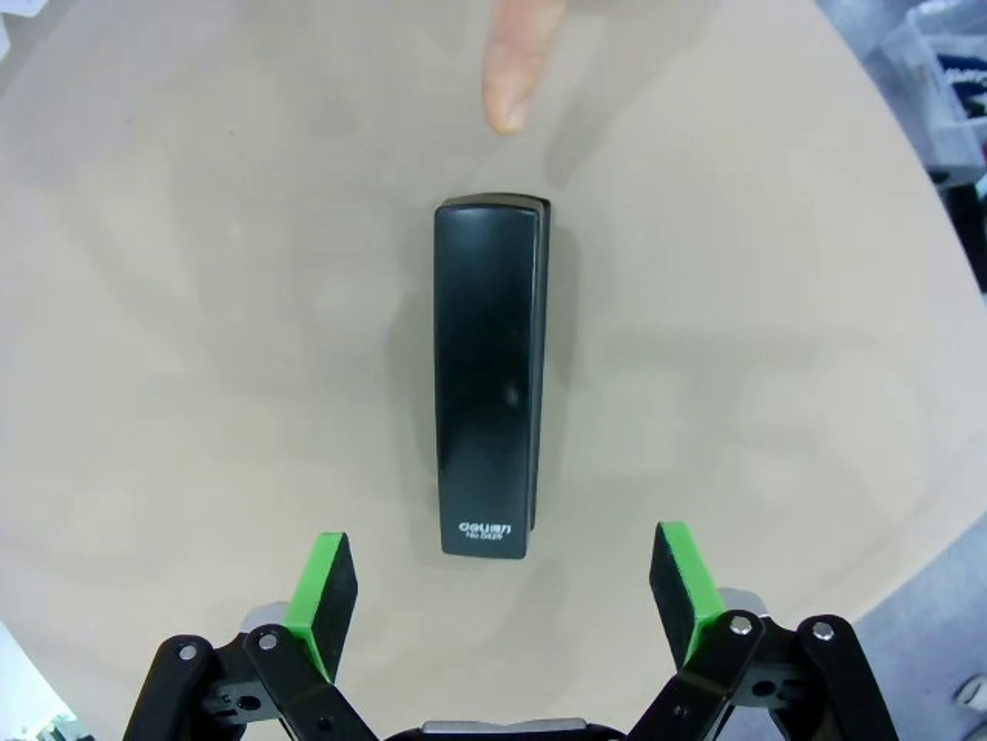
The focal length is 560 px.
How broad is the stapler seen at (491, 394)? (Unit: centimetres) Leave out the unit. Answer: 2.9
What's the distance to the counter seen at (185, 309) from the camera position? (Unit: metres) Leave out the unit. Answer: 0.207
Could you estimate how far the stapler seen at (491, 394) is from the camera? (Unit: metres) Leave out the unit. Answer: 0.154
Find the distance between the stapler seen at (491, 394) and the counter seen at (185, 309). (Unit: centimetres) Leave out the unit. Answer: 14.1
